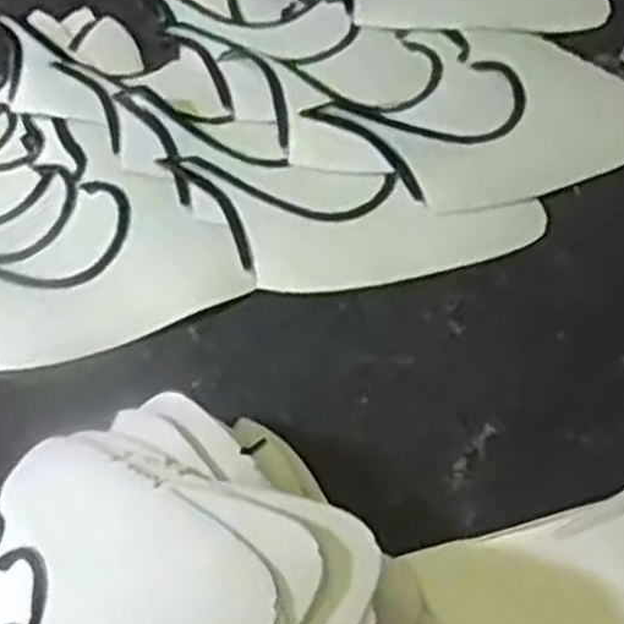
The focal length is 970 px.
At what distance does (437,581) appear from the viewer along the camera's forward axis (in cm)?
42.5

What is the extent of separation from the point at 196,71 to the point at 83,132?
86 millimetres

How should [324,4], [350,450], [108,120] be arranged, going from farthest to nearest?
[324,4], [108,120], [350,450]

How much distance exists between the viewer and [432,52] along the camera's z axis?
66.1cm

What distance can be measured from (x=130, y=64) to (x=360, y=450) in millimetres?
339

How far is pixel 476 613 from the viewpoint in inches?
16.51

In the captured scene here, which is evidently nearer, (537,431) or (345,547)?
(345,547)

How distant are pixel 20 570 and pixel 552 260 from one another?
0.34 m

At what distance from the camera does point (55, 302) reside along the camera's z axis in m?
0.55

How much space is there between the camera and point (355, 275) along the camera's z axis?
54.6 cm

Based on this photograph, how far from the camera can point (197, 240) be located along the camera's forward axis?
1.857 ft

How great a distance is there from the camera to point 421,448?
18.63 inches

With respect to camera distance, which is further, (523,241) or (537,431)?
(523,241)

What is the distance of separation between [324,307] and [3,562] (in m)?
0.23

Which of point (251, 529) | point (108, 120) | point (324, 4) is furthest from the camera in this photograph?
point (324, 4)

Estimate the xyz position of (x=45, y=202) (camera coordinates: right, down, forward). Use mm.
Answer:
(-155, -61, 588)

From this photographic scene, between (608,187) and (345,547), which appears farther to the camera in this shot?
(608,187)

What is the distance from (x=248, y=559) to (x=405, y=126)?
340 millimetres

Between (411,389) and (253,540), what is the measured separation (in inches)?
6.65

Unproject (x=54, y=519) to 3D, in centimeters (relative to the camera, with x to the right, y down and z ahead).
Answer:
(-10.2, 8.2, 37.8)

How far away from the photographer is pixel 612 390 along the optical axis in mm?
494

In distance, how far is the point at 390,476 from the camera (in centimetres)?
46.2

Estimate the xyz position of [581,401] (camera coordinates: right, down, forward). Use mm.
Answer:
(138, 46, 489)
